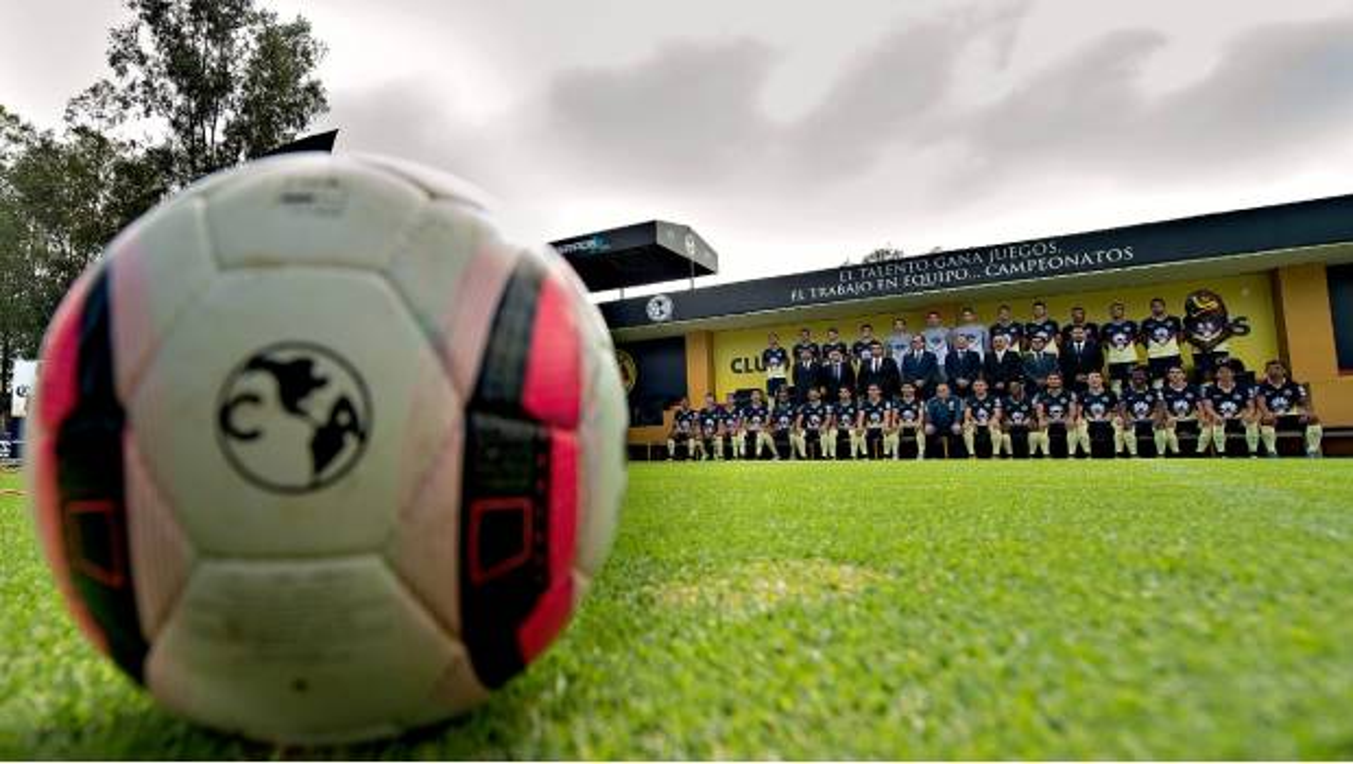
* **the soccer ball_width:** 8.7 inches
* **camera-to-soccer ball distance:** 11.7 inches
